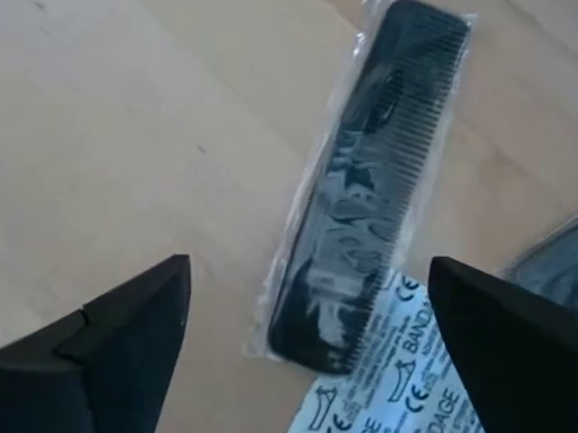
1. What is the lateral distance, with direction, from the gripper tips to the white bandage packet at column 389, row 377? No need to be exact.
Close to 2 centimetres right.
